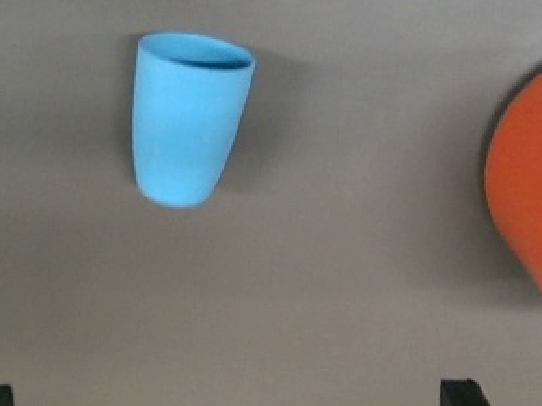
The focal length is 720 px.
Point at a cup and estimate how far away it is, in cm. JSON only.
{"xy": [190, 77], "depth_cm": 45.5}
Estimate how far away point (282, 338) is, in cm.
58.8
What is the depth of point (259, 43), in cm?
51.6
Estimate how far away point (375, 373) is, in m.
0.598
